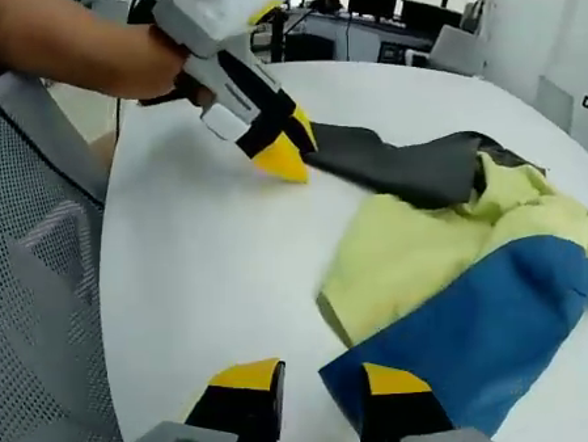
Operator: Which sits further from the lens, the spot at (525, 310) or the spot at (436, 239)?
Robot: The spot at (436, 239).
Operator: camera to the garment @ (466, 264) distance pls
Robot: 15.2 cm.
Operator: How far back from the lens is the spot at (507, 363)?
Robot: 10.3 cm.
